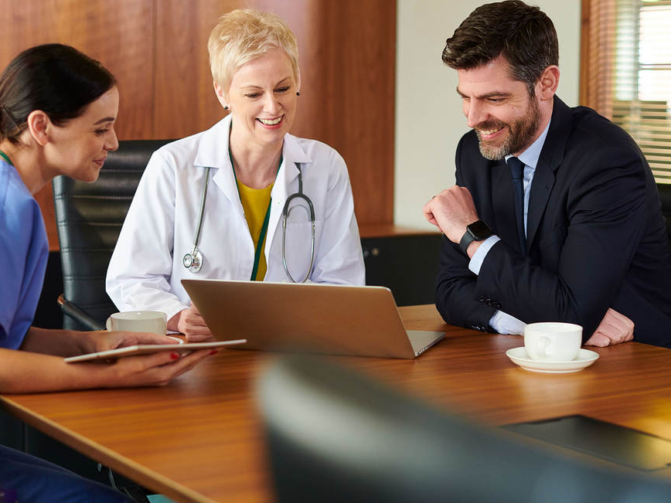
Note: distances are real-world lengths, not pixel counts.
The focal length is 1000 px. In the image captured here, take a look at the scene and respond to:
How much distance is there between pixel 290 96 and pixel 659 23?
76.3 inches

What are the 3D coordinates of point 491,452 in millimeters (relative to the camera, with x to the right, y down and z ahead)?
(69, 89, 440)

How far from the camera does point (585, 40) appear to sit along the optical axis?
4003 mm

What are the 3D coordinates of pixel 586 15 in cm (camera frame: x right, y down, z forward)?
(100, -95, 400)

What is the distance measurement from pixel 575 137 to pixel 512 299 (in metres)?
0.42

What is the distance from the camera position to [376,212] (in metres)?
4.92

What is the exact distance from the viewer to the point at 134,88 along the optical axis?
165 inches

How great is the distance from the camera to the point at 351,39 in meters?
4.75

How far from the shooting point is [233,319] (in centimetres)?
180

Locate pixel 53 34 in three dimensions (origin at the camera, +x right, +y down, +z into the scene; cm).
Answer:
(-114, -88, 400)

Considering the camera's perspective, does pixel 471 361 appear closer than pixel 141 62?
Yes

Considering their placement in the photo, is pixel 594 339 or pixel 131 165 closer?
pixel 594 339

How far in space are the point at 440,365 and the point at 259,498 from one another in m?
0.74

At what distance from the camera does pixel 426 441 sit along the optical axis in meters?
0.46

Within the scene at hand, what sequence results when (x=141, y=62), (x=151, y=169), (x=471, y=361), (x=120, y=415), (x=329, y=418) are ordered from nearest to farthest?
(x=329, y=418) → (x=120, y=415) → (x=471, y=361) → (x=151, y=169) → (x=141, y=62)

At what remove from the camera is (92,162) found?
1.87 m

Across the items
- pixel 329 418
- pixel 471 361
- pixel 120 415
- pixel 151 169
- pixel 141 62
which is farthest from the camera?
pixel 141 62

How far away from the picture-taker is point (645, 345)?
1.93 metres

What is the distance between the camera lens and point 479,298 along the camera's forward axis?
6.77ft

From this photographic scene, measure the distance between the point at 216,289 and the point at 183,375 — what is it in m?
0.18

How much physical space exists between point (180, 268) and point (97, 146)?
649 millimetres

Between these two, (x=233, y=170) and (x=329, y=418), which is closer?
(x=329, y=418)

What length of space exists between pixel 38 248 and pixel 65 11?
2.65 m
